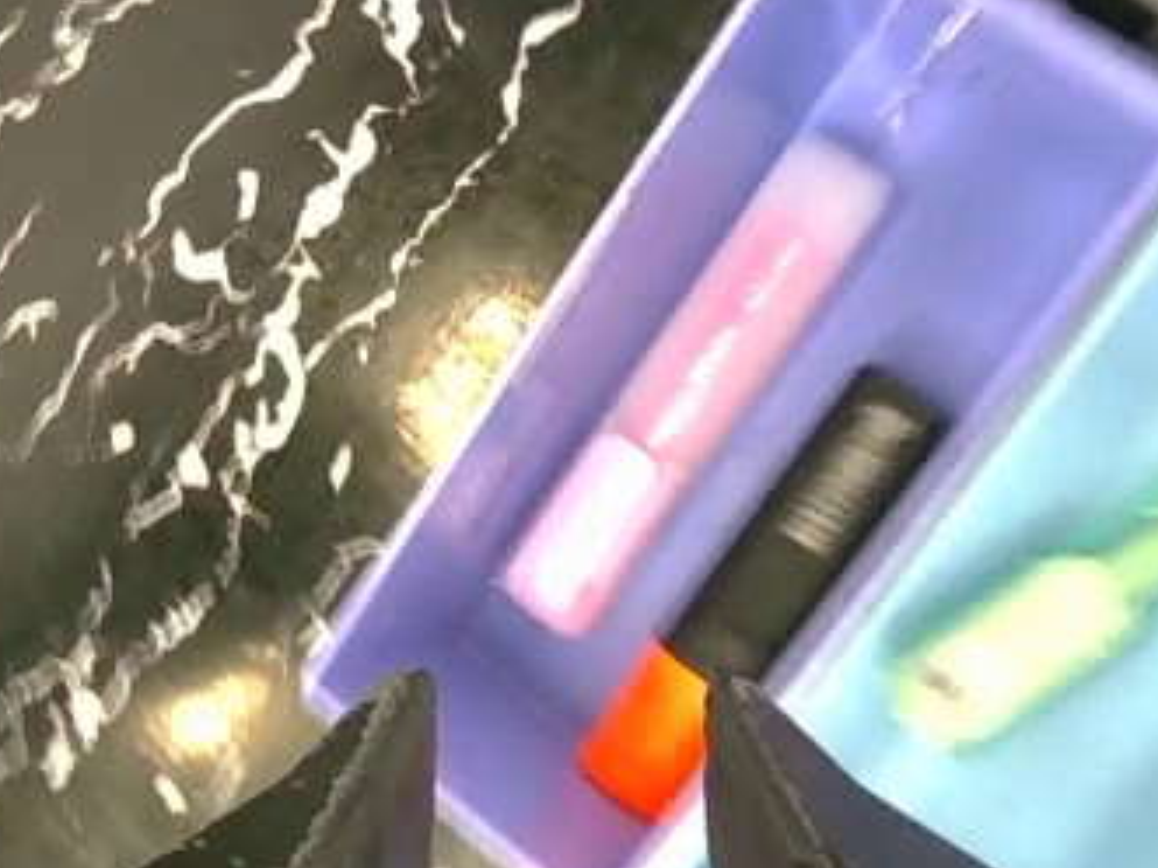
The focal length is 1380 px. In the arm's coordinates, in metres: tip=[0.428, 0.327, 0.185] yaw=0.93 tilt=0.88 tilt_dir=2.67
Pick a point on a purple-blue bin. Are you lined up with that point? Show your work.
Purple-blue bin: pixel (495, 607)
Spot straight below the gripper: (712, 620)
Gap right in the image ~ -0.051 m
Gap up in the image ~ 0.002 m
Image right, in the arm's axes = (cos(yaw), sin(yaw)) = (cos(0.93), sin(0.93)) = (0.598, 0.802)
Image up, in the arm's axes = (-sin(yaw), cos(yaw)) = (-0.802, 0.598)
Move = gap right * image right + gap up * image up = -0.051 * (0.598, 0.802) + 0.002 * (-0.802, 0.598) = (-0.032, -0.040) m
New position = tip + move = (0.428, 0.327) + (-0.032, -0.040) = (0.396, 0.287) m
Length of the move = sqrt((-0.032)**2 + (-0.040)**2) = 0.051 m
Lined up (within 0.02 m)? 0.051 >= 0.02, so no
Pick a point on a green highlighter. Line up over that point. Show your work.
Green highlighter: pixel (1072, 603)
Spot straight below the gripper: (712, 620)
Gap right in the image ~ 0.072 m
Gap up in the image ~ 0.004 m
Image right, in the arm's axes = (cos(yaw), sin(yaw)) = (cos(0.93), sin(0.93)) = (0.598, 0.802)
Image up, in the arm's axes = (-sin(yaw), cos(yaw)) = (-0.802, 0.598)
Move = gap right * image right + gap up * image up = 0.072 * (0.598, 0.802) + 0.004 * (-0.802, 0.598) = (0.040, 0.060) m
New position = tip + move = (0.428, 0.327) + (0.040, 0.060) = (0.468, 0.387) m
Length of the move = sqrt(0.040**2 + 0.060**2) = 0.072 m
Already lined up (within 0.02 m)? 0.072 >= 0.02, so no
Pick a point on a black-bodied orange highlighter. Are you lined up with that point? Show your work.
Black-bodied orange highlighter: pixel (767, 582)
Spot straight below the gripper: (712, 620)
Gap right in the image ~ 0.012 m
Gap up in the image ~ 0.008 m
Image right, in the arm's axes = (cos(yaw), sin(yaw)) = (cos(0.93), sin(0.93)) = (0.598, 0.802)
Image up, in the arm's axes = (-sin(yaw), cos(yaw)) = (-0.802, 0.598)
Move = gap right * image right + gap up * image up = 0.012 * (0.598, 0.802) + 0.008 * (-0.802, 0.598) = (0.001, 0.014) m
New position = tip + move = (0.428, 0.327) + (0.001, 0.014) = (0.429, 0.341) m
Length of the move = sqrt(0.001**2 + 0.014**2) = 0.014 m
Lined up (within 0.02 m)? 0.014 < 0.02, so yes
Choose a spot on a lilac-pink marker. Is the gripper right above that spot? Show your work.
Lilac-pink marker: pixel (694, 390)
Spot straight below the gripper: (712, 620)
Gap right in the image ~ -0.004 m
Gap up in the image ~ 0.048 m
Image right, in the arm's axes = (cos(yaw), sin(yaw)) = (cos(0.93), sin(0.93)) = (0.598, 0.802)
Image up, in the arm's axes = (-sin(yaw), cos(yaw)) = (-0.802, 0.598)
Move = gap right * image right + gap up * image up = -0.004 * (0.598, 0.802) + 0.048 * (-0.802, 0.598) = (-0.041, 0.025) m
New position = tip + move = (0.428, 0.327) + (-0.041, 0.025) = (0.387, 0.352) m
Length of the move = sqrt((-0.041)**2 + 0.025**2) = 0.048 m
Lined up (within 0.02 m)? 0.048 >= 0.02, so no
